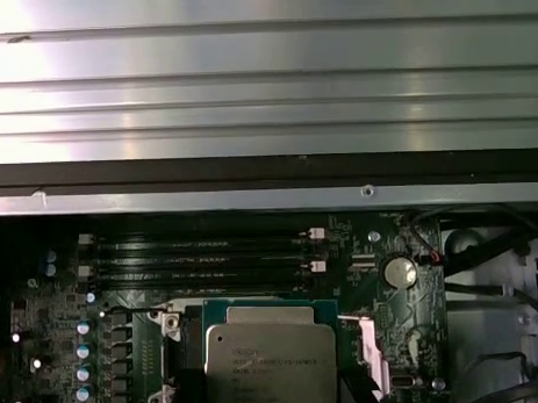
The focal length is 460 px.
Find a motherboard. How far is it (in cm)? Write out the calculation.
Position in the image: (109, 316)
Opposite edges: (8, 330), (444, 308)
Span in the image = sqrt((444 - 8)^2 + (330 - 308)^2) = 437 px
Real span ≈ 28.6 cm
Distance from the camera = focal length * real span / span in the image = 460 * 28.6 / 437 = 30.1 cm
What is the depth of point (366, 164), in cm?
15.8
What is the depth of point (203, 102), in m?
0.34
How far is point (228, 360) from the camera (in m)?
0.15
